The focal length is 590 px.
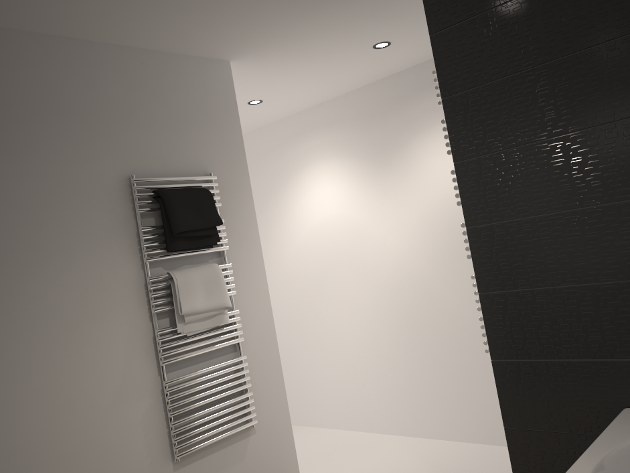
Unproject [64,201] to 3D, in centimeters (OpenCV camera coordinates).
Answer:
(-104, -15, 247)

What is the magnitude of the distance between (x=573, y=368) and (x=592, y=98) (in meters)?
1.01

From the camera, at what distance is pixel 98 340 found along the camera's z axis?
8.19ft

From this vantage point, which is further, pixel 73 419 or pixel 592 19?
pixel 73 419

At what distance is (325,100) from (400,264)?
1365 mm

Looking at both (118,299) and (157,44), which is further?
(157,44)

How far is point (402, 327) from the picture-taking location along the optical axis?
13.9 ft

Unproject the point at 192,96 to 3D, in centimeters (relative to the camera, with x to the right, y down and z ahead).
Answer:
(-63, -72, 302)

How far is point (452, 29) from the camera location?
96.2 inches

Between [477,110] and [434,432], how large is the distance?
256cm

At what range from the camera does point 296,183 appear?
4.80 m

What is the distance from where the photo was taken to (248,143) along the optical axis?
5.14m

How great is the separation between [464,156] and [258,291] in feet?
4.31

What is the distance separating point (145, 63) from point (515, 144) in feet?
5.77

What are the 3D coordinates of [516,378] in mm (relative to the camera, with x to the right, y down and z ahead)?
(816, 573, 2420)

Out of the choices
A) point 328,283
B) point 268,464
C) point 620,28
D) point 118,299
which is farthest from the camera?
point 328,283

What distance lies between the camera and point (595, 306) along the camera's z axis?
218 centimetres

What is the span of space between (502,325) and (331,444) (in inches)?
94.7

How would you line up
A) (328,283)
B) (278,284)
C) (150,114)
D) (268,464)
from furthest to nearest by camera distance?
(278,284)
(328,283)
(268,464)
(150,114)

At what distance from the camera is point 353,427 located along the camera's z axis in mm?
4649

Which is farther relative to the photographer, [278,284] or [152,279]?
[278,284]

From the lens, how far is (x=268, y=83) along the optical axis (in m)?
3.78

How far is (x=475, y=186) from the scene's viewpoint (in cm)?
245
